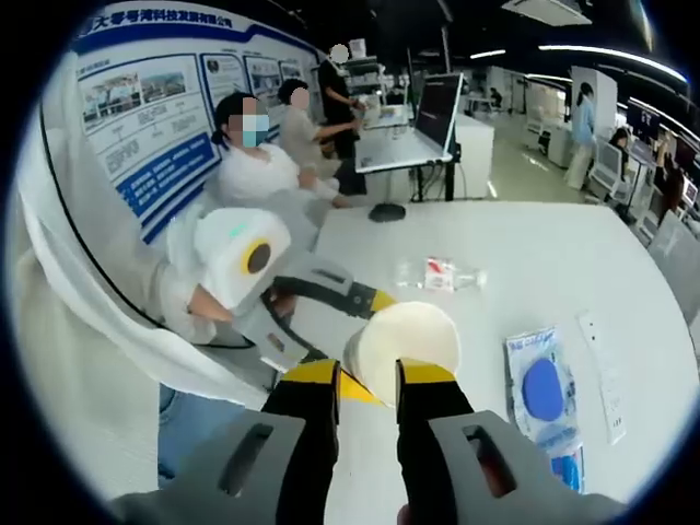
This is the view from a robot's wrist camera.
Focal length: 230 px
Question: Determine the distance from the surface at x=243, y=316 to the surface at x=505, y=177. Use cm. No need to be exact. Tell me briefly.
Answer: approx 326 cm

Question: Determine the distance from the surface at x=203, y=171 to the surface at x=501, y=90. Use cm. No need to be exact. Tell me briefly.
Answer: approx 538 cm

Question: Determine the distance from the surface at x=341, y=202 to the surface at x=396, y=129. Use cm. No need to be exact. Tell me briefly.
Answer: approx 57 cm

